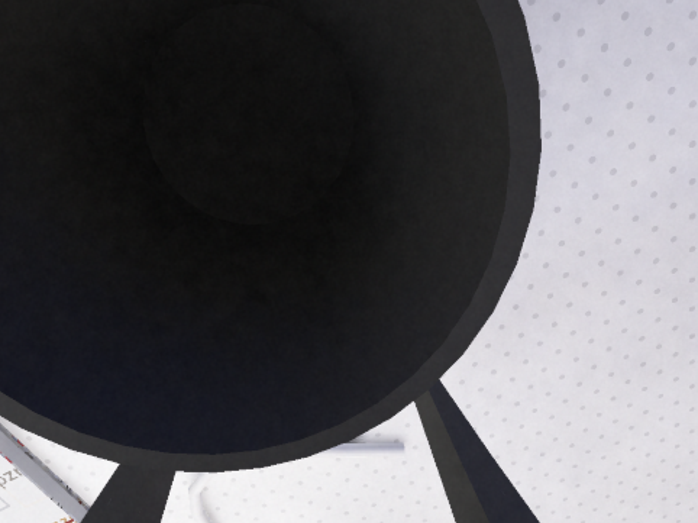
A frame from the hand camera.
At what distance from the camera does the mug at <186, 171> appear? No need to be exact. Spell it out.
one hundred thirty-three millimetres
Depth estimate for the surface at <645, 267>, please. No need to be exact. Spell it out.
one hundred seventy-five millimetres
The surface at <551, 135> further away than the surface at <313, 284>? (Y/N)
Y
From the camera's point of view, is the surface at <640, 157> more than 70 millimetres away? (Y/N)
Y
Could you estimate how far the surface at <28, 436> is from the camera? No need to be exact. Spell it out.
one hundred sixty-three millimetres
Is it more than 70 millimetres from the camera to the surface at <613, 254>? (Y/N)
Y
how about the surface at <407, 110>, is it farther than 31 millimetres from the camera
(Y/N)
Y
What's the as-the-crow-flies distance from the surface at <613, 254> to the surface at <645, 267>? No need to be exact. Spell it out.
fifteen millimetres
